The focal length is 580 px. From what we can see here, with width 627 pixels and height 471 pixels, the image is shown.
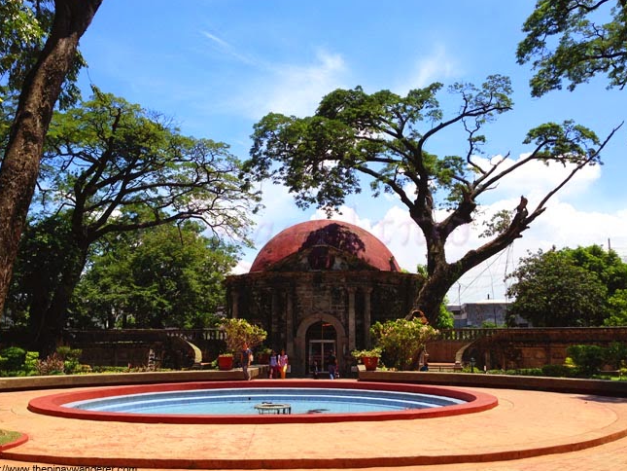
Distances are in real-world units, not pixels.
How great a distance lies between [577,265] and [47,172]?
122 ft

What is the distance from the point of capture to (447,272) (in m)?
26.4

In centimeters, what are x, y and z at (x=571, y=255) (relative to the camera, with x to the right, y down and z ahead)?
(1998, 154, 4537)

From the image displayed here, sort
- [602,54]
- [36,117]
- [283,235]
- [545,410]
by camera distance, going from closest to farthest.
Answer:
[36,117], [545,410], [602,54], [283,235]

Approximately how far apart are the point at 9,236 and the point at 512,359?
21.6m

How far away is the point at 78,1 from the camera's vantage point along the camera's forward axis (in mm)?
10432

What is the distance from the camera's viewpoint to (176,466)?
7198mm

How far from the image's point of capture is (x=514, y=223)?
26.8 metres

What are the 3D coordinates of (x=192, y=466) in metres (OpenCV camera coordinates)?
(-1.50, 2.87, 7.21)

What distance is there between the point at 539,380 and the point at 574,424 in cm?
743

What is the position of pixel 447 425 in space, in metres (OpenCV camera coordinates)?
(2.36, 3.35, 10.29)

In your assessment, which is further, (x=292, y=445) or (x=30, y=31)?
(x=30, y=31)

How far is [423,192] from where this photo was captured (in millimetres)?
27700

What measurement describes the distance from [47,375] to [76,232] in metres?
8.34

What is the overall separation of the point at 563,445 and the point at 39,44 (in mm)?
13925

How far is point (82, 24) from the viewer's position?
34.2ft

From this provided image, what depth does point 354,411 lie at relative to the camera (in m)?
15.0

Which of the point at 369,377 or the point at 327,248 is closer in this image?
the point at 369,377

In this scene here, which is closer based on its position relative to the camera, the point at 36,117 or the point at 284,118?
the point at 36,117

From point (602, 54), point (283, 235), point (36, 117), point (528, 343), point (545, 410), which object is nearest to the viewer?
point (36, 117)

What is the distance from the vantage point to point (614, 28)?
19183 millimetres

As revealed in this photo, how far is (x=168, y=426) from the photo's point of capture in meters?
9.97

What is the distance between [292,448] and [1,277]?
5.25m
